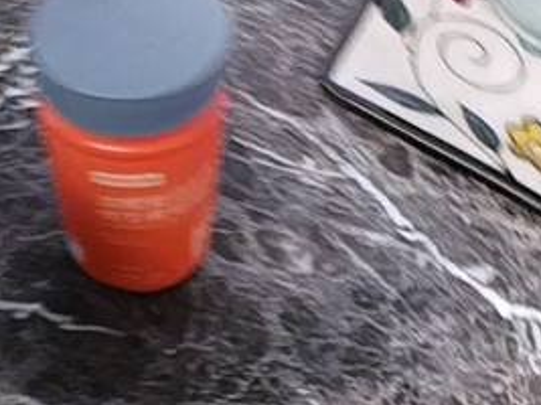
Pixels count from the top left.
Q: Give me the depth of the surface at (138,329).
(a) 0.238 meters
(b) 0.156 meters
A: a
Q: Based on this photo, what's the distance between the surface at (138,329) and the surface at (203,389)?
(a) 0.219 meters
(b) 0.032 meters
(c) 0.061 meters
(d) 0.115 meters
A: b
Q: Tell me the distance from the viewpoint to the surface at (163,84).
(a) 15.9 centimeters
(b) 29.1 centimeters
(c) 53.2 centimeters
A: a
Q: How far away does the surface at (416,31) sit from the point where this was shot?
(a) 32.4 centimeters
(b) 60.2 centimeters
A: a
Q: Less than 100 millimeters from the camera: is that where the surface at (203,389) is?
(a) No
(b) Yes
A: a
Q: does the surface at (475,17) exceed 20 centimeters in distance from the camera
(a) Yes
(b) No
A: a
